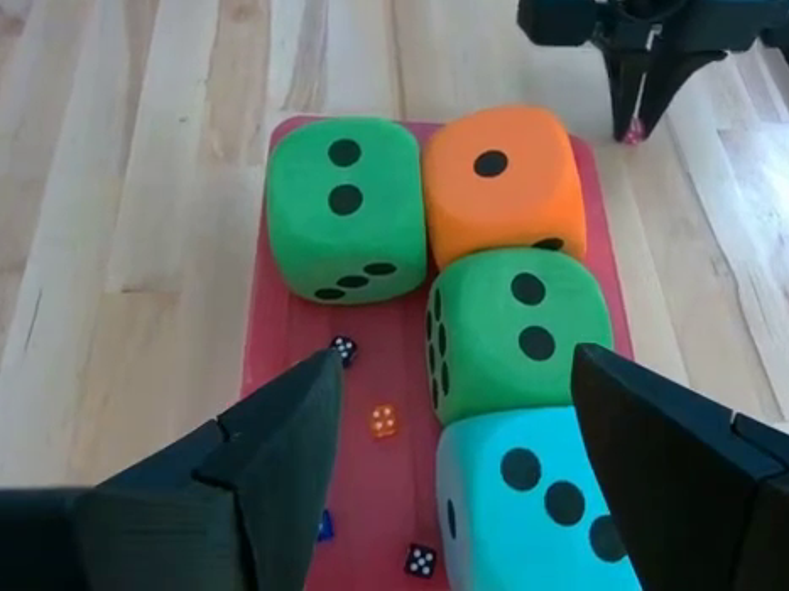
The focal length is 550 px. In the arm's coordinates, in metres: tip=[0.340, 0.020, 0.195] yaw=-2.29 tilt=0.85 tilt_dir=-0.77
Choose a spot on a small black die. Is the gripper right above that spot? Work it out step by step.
Small black die: at (421, 563)
Going straight down, the gripper lands at: (410, 502)
Error right in the picture ≈ 0.005 m
Error up in the picture ≈ -0.029 m
Picture right, in the arm's axes = (cos(yaw), sin(yaw)) = (cos(-2.29), sin(-2.29)) = (-0.659, -0.752)
Picture up, in the arm's axes = (-sin(yaw), cos(yaw)) = (0.752, -0.659)
Move = error right × picture right + error up × picture up = 0.005 × (-0.659, -0.752) + (-0.029) × (0.752, -0.659) = (-0.025, 0.015) m
Target = tip + move = (0.340, 0.020) + (-0.025, 0.015) = (0.315, 0.035) m
Length of the move = √((-0.025)² + 0.015²) = 0.029 m
Lined up (within 0.02 m)? 0.029 ≥ 0.02, so no
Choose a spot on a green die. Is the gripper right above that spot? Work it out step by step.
Green die: at (345, 218)
Going straight down, the gripper lands at: (410, 502)
Error right in the picture ≈ -0.037 m
Error up in the picture ≈ 0.119 m
Picture right, in the arm's axes = (cos(yaw), sin(yaw)) = (cos(-2.29), sin(-2.29)) = (-0.659, -0.752)
Picture up, in the arm's axes = (-sin(yaw), cos(yaw)) = (0.752, -0.659)
Move = error right × picture right + error up × picture up = -0.037 × (-0.659, -0.752) + 0.119 × (0.752, -0.659) = (0.114, -0.051) m
Target = tip + move = (0.340, 0.020) + (0.114, -0.051) = (0.454, -0.031) m
Length of the move = √(0.114² + (-0.051)²) = 0.125 m
Lined up (within 0.02 m)? 0.125 ≥ 0.02, so no
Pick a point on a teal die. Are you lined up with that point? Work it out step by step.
Teal die: at (529, 534)
Going straight down, the gripper lands at: (410, 502)
Error right in the picture ≈ 0.042 m
Error up in the picture ≈ -0.019 m
Picture right, in the arm's axes = (cos(yaw), sin(yaw)) = (cos(-2.29), sin(-2.29)) = (-0.659, -0.752)
Picture up, in the arm's axes = (-sin(yaw), cos(yaw)) = (0.752, -0.659)
Move = error right × picture right + error up × picture up = 0.042 × (-0.659, -0.752) + (-0.019) × (0.752, -0.659) = (-0.042, -0.019) m
Target = tip + move = (0.340, 0.020) + (-0.042, -0.019) = (0.298, 0.001) m
Length of the move = √((-0.042)² + (-0.019)²) = 0.046 m
Lined up (within 0.02 m)? 0.046 ≥ 0.02, so no
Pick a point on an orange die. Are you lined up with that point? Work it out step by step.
Orange die: at (504, 196)
Going straight down, the gripper lands at: (410, 502)
Error right in the picture ≈ 0.039 m
Error up in the picture ≈ 0.133 m
Picture right, in the arm's axes = (cos(yaw), sin(yaw)) = (cos(-2.29), sin(-2.29)) = (-0.659, -0.752)
Picture up, in the arm's axes = (-sin(yaw), cos(yaw)) = (0.752, -0.659)
Move = error right × picture right + error up × picture up = 0.039 × (-0.659, -0.752) + 0.133 × (0.752, -0.659) = (0.074, -0.117) m
Target = tip + move = (0.340, 0.020) + (0.074, -0.117) = (0.414, -0.097) m
Length of the move = √(0.074² + (-0.117)²) = 0.138 m
Lined up (within 0.02 m)? 0.138 ≥ 0.02, so no
